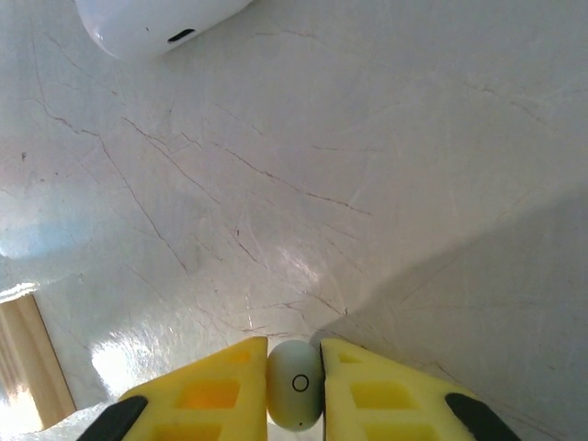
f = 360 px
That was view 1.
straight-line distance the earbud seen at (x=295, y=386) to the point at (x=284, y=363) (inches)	0.2
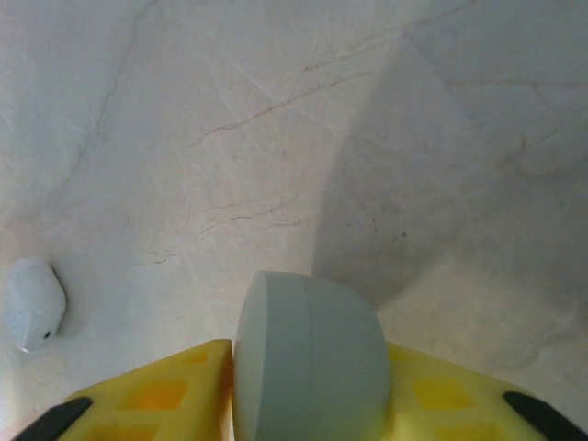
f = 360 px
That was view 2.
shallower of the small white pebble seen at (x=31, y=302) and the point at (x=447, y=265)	point at (x=447, y=265)
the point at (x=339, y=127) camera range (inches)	4.0
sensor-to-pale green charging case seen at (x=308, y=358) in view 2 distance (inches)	2.6
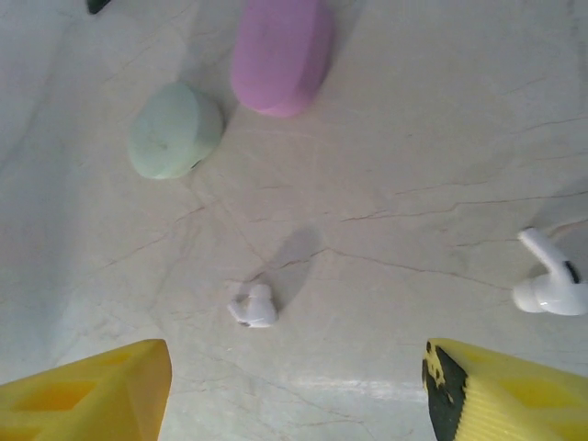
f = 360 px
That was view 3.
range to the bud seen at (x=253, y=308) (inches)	7.3
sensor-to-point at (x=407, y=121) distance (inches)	6.1
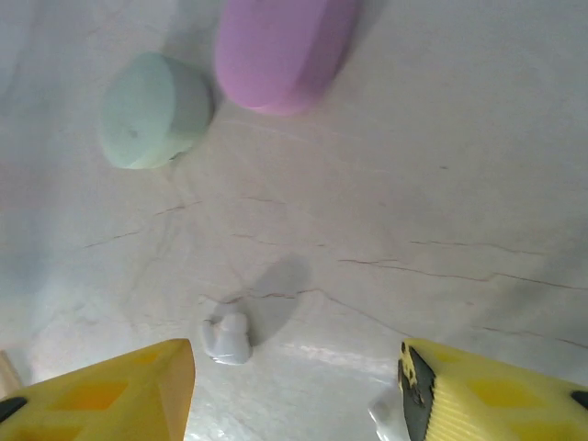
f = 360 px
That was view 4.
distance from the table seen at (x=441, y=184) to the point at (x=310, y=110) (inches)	2.1
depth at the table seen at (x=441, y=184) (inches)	4.4
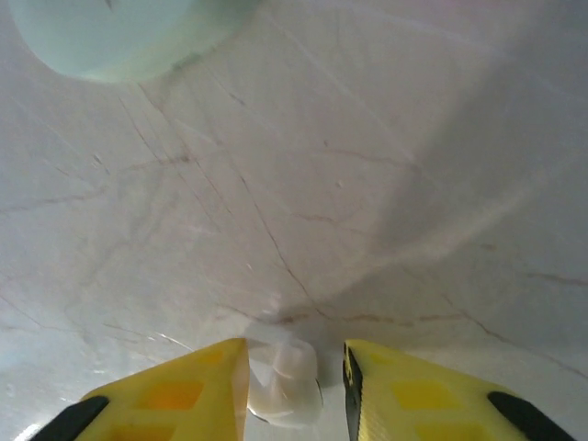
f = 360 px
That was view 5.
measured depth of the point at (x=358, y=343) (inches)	3.3
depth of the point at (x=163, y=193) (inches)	4.3
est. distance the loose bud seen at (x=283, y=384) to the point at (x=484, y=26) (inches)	3.8
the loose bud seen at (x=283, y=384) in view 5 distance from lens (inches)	3.9
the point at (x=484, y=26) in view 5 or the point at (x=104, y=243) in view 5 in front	point at (x=484, y=26) in view 5
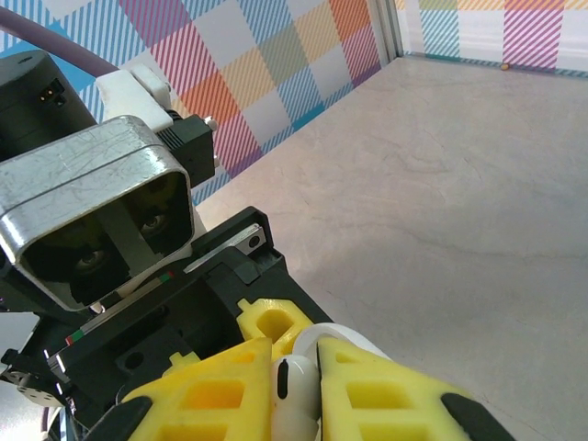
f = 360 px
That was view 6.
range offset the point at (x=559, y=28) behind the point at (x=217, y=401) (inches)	17.9
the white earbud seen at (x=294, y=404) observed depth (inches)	3.1
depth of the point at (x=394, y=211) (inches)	18.8
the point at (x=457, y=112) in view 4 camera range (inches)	4.3
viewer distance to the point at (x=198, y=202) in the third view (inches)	8.5
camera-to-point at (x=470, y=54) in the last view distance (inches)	26.4
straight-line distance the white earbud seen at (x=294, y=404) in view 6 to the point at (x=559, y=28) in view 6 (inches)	26.8
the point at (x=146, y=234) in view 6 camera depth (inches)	4.0
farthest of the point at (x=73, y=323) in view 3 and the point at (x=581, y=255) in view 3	point at (x=73, y=323) in view 3
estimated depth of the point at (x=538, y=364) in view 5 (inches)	3.2
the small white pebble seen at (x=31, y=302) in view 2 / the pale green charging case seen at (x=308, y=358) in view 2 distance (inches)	8.3
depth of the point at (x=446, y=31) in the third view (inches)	5.8
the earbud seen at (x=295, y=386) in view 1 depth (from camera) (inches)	3.2
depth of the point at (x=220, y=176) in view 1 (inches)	4.1
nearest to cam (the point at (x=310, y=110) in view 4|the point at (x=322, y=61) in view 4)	point at (x=322, y=61) in view 4
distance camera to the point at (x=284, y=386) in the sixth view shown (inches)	3.2
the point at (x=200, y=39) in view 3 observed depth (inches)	8.2
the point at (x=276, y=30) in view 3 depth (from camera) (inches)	6.1
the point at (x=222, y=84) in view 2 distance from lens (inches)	4.9
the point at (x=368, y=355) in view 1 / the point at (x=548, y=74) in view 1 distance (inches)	2.5
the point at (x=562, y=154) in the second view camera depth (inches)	2.9
